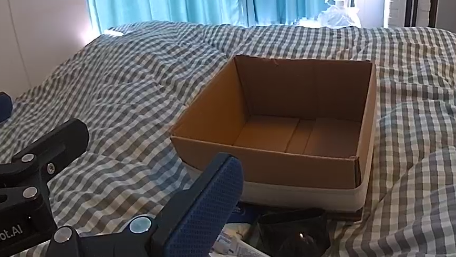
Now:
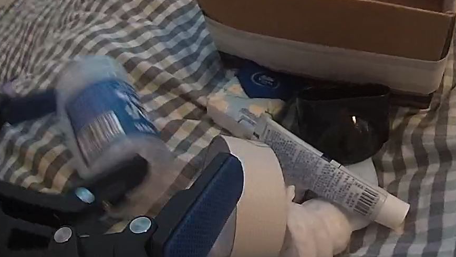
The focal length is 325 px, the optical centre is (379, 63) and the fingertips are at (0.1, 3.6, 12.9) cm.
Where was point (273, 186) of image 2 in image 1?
out of view
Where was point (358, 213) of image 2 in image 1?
out of view
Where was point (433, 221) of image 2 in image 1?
out of view
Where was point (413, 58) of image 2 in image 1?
[338, 189]
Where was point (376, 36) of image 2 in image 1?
[307, 176]
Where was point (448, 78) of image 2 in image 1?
[376, 194]
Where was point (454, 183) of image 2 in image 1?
out of view
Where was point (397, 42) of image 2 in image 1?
[325, 179]
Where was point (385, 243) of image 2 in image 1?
out of view
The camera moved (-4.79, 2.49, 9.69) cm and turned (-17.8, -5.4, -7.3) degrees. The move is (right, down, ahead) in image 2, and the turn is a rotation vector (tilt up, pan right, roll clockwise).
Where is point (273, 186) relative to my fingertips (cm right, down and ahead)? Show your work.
In image 1: out of view, so can't triangulate
Estimated depth: about 16.0 cm
Right of the camera: about -5.7 cm
Down from the camera: about 6.6 cm
Offset = (right, down, depth) - fingertips = (-5.7, 6.6, 16.0) - (0.1, 3.6, 12.9) = (-5.8, 3.0, 3.1) cm
Between the fingers? no
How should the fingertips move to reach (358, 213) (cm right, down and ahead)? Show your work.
In image 1: out of view, so can't triangulate
Estimated depth: about 18.8 cm
Right of the camera: about -1.3 cm
Down from the camera: about 9.3 cm
Offset = (right, down, depth) - fingertips = (-1.3, 9.3, 18.8) - (0.1, 3.6, 12.9) = (-1.4, 5.7, 5.9) cm
Between the fingers? no
